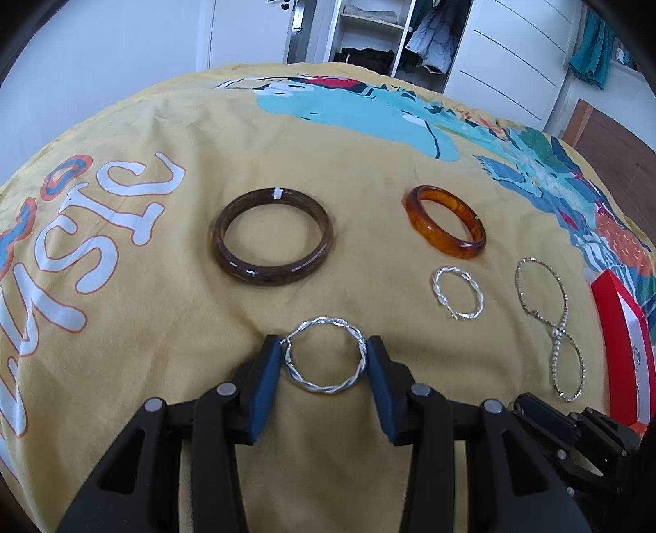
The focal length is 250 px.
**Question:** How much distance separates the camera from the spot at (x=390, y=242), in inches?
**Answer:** Roughly 6.3 in.

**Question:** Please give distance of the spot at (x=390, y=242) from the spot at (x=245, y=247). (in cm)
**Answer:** Roughly 9.0 cm.

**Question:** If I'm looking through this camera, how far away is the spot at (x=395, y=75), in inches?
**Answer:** Roughly 40.8 in.

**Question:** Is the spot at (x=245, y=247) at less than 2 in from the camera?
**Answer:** No.

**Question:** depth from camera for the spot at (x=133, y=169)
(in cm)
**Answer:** Roughly 16.0 cm.

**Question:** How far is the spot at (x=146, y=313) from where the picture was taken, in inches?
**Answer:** Roughly 3.8 in.

